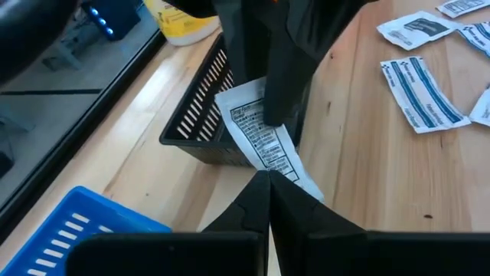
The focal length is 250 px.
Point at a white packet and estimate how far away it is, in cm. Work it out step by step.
Pixel: (260, 134)
Edges: (248, 160), (290, 139)
Apparent span = √((290 − 248)² + (160 − 139)²) = 47 px
Physical span ≈ 2.2 cm
Depth = focal length × physical span ÷ apparent span = 250 × 2.2 ÷ 47 = 11.7 cm
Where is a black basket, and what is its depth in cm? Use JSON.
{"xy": [200, 115], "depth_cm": 24.1}
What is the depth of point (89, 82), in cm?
269.1
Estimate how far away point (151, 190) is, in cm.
24.5
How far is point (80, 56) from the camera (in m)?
3.314
